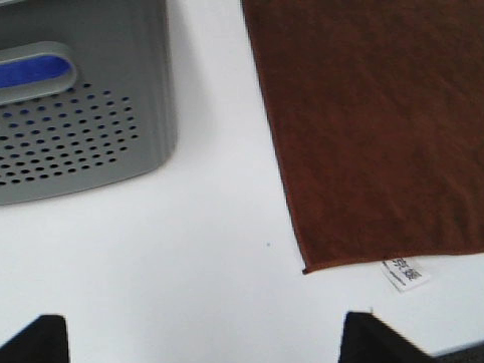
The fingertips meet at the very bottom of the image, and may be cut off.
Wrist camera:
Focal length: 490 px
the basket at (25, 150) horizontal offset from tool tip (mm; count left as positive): +115
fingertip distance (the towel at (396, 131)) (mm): 361
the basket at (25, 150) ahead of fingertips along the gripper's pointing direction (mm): 225
